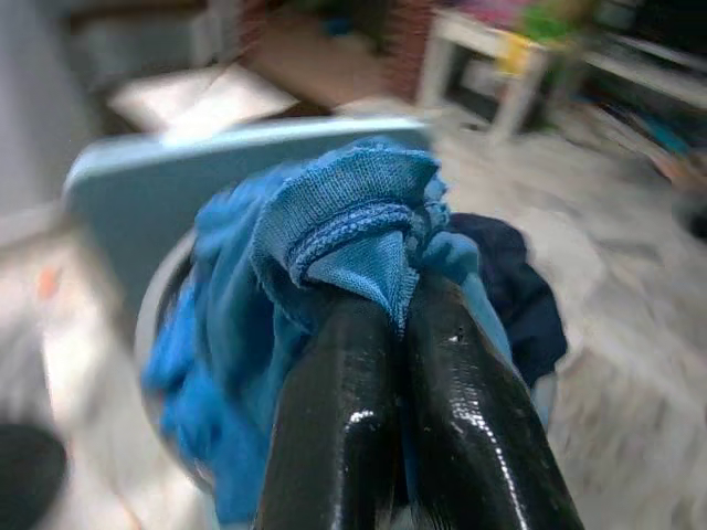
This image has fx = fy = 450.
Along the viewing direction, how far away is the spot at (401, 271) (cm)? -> Looks like 8.2 centimeters.
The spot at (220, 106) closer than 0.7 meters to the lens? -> Nope
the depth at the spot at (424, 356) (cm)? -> 6.5 centimeters, roughly.
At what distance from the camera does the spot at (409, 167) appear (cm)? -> It's roughly 8.5 centimeters from the lens.
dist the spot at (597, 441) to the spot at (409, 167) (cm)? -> Somewhere around 106.8 centimeters.
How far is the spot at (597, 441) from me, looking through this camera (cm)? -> Around 93.9 centimeters.
